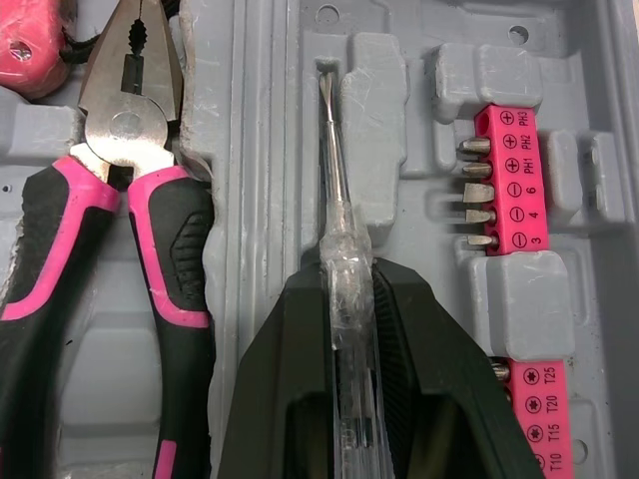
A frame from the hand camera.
Input: the depth at the tool case located at (x=263, y=130) (m)? Round it. Reply in plain English.
Output: The depth of the tool case located at (x=263, y=130) is 0.11 m.
Input: Of pixel (x=88, y=279) and pixel (x=581, y=264), which has the smaller depth? Reply in plain English.
Output: Of pixel (x=88, y=279) and pixel (x=581, y=264), the shallower in depth is pixel (x=88, y=279).
Input: 0.054 m — is pixel (x=592, y=348) closer than that to the camera? Return a boolean.
Output: False
Input: What's the distance to pixel (x=611, y=280) from the camera position (m)? Round it. Reply in plain English.
Output: The camera sees pixel (x=611, y=280) at a depth of 0.12 m.
Input: What is the true 3D distance from pixel (x=581, y=264) to the tool case located at (x=263, y=130) (m)? Round it. Reply in plain English.
Output: Straight-line distance, pixel (x=581, y=264) to the tool case located at (x=263, y=130): 0.11 m.
Input: What's the depth of pixel (x=377, y=374) in this frame (m)? Round it. Reply in plain English.
Output: The depth at pixel (x=377, y=374) is 0.08 m.
Input: how much further is pixel (x=182, y=43) than pixel (x=362, y=244) from the cam
(Unit: m) Round it. Reply in plain English.
Output: The extra depth of pixel (x=182, y=43) over pixel (x=362, y=244) is 0.03 m.
